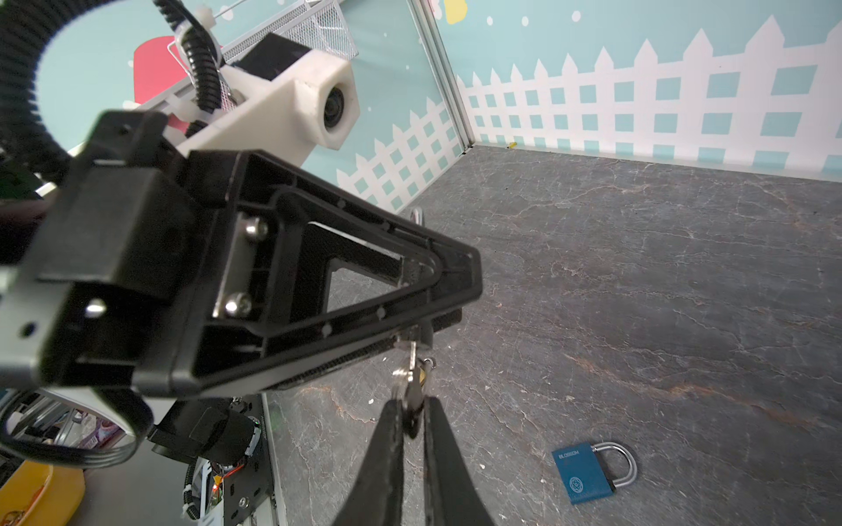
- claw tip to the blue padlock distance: 25 cm.
